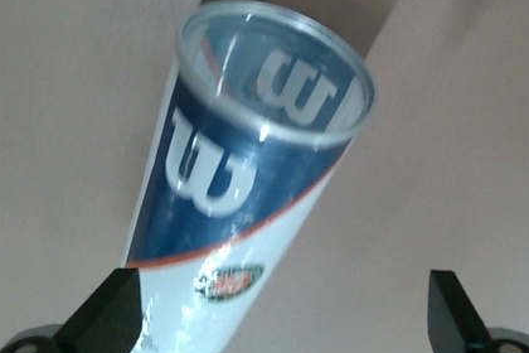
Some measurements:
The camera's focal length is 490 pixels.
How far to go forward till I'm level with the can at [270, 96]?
approx. 6.8 cm

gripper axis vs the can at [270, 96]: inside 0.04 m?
no

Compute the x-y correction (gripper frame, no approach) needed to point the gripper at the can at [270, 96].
1.1 cm left and 6.3 cm up

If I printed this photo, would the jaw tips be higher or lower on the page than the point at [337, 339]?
higher

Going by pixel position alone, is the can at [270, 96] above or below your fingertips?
above

